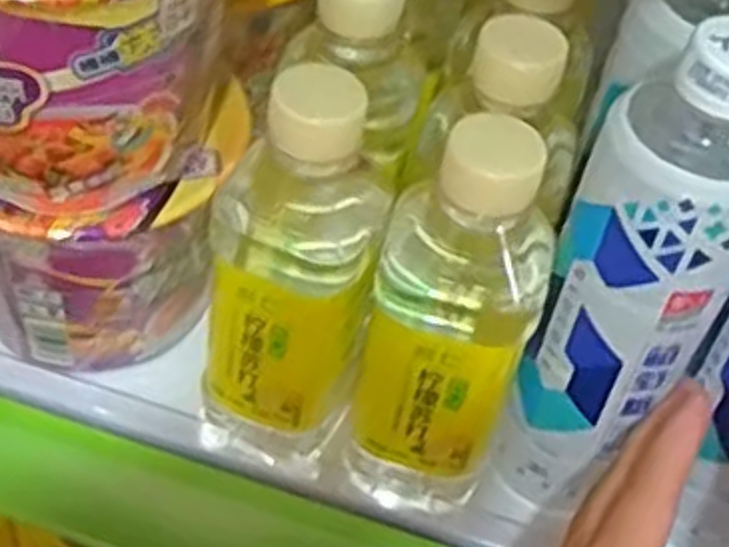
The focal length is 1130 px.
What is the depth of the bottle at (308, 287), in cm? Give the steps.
Endpoints: (334, 64), (245, 445)
Actual size ≈ 14.7 cm
Size in pixels = √((334 − 245)² + (445 − 64)²) = 391 px
Distance = focal length × actual size ÷ size in pixels = 1130 × 14.7 ÷ 391 = 42.5 cm
